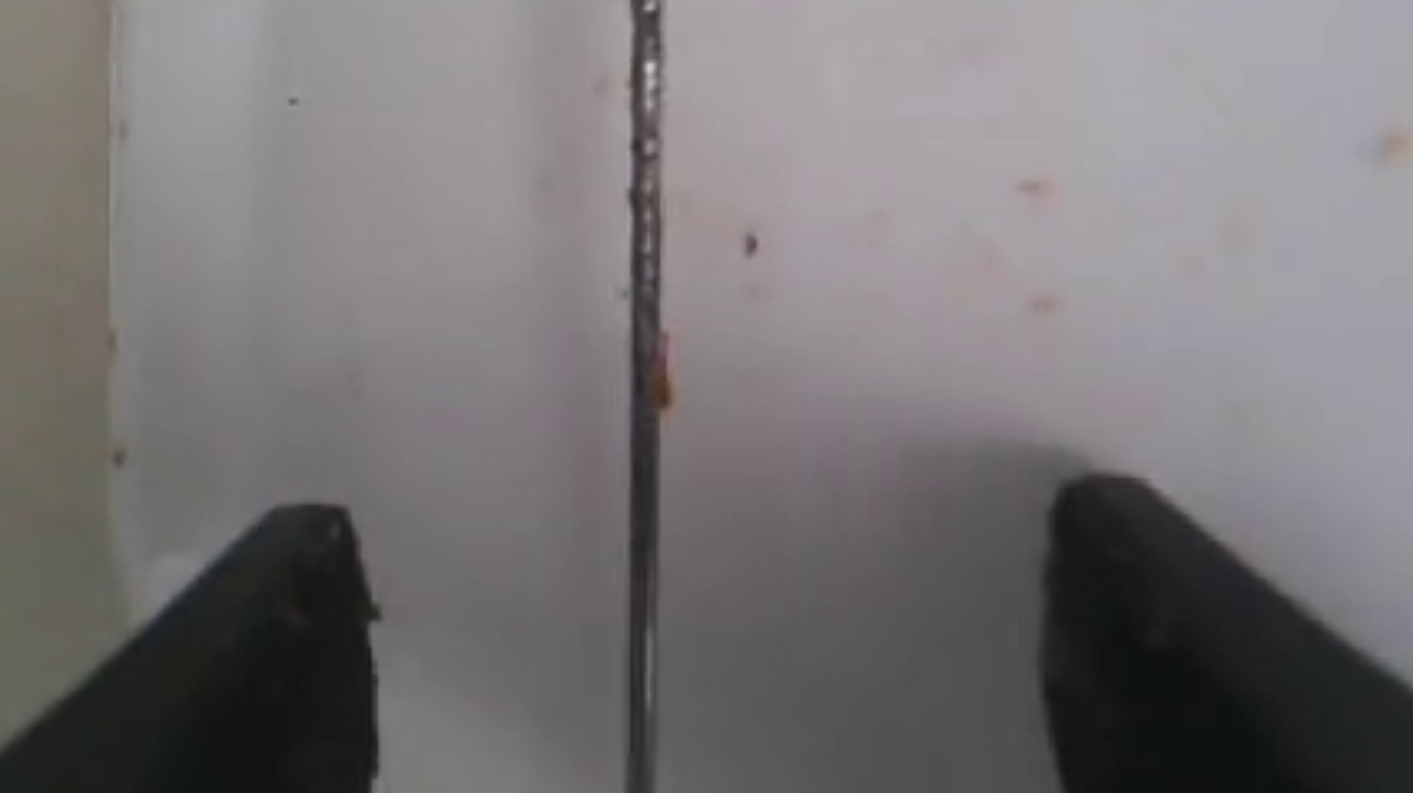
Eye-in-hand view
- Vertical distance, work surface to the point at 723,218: 0.00 metres
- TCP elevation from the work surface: 0.03 metres
